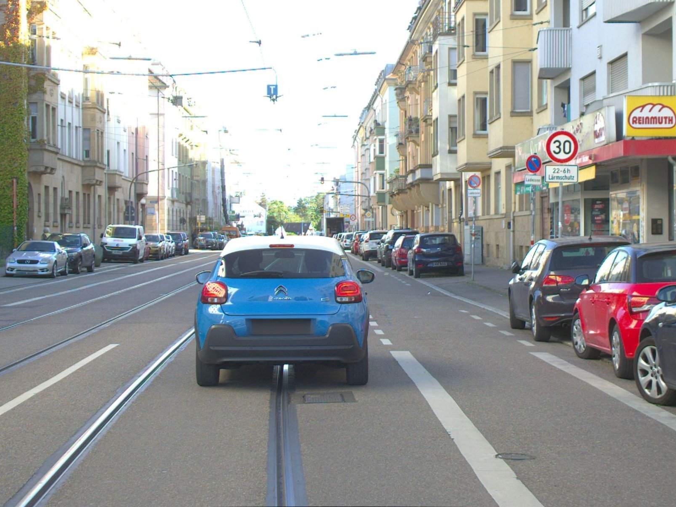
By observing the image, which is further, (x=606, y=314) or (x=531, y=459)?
(x=606, y=314)

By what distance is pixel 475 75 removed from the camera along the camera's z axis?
59480 mm

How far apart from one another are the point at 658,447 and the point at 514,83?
37646 mm

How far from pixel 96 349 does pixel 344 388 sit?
18.1ft

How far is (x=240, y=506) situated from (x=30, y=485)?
1.48m

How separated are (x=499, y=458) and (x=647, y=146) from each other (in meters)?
19.5

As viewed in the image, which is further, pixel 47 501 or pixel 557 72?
pixel 557 72

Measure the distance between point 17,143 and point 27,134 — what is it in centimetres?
61

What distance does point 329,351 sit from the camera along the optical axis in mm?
13221

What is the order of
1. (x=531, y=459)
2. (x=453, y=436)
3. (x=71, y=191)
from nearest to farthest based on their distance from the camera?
1. (x=531, y=459)
2. (x=453, y=436)
3. (x=71, y=191)

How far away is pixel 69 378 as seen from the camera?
1482cm

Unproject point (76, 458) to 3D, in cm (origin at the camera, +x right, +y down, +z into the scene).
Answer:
(-180, 140, 994)

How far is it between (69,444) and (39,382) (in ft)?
13.9

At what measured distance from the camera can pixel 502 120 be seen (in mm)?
50068

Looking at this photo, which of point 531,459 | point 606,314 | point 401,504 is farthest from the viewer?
point 606,314

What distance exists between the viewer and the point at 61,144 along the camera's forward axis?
215 feet

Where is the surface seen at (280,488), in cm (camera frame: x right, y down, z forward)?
(-34, 140, 869)

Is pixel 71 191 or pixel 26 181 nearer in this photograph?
pixel 26 181

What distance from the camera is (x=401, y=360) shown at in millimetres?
17237

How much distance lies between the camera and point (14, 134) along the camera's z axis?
210 feet

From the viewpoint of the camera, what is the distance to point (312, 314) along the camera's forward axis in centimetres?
1327

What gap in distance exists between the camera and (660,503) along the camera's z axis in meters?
8.35

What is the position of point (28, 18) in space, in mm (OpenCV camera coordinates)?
(-13766, -10355, 64218)
